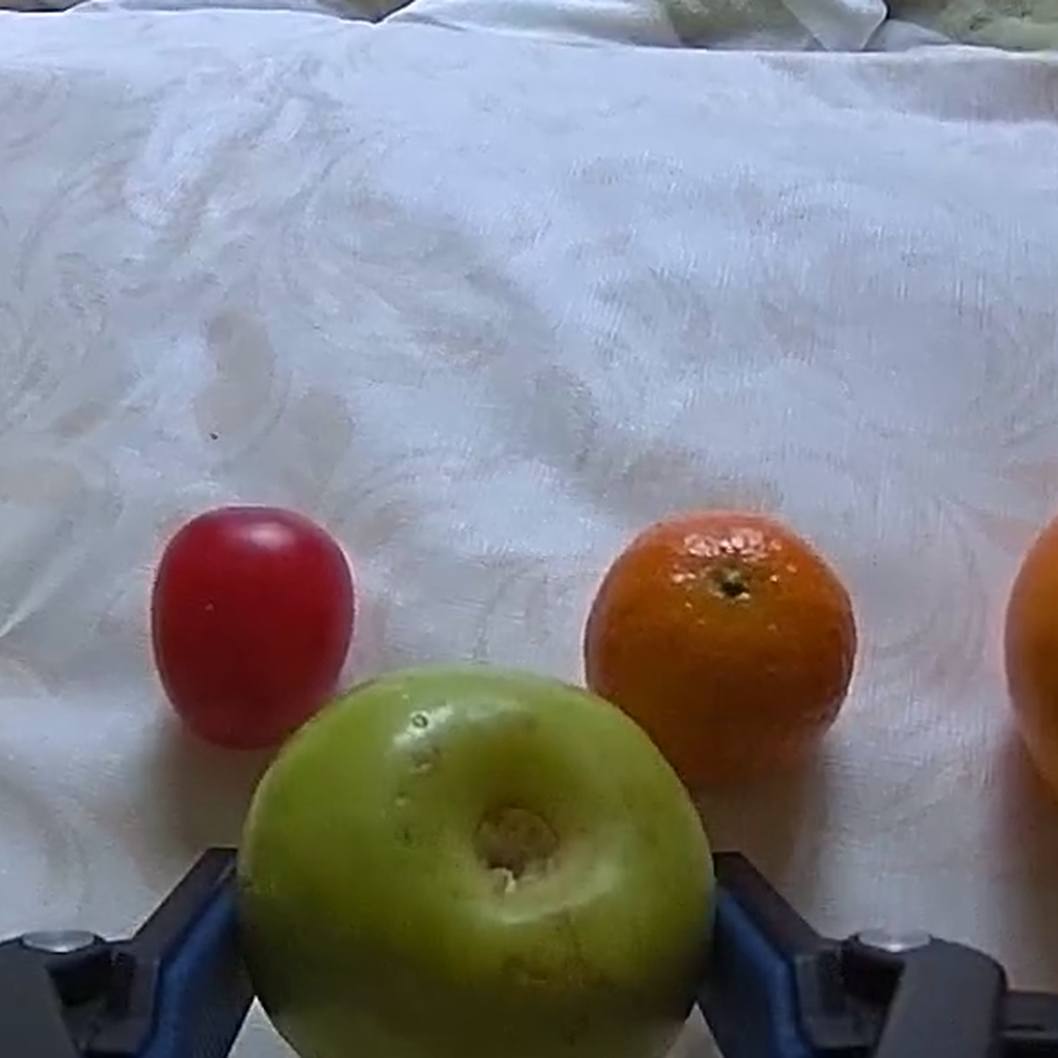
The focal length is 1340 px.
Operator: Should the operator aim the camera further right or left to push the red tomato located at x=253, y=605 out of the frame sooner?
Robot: right
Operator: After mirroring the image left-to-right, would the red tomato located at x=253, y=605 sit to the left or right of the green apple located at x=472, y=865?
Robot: right
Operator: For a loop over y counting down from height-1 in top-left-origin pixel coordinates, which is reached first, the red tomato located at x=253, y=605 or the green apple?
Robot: the green apple
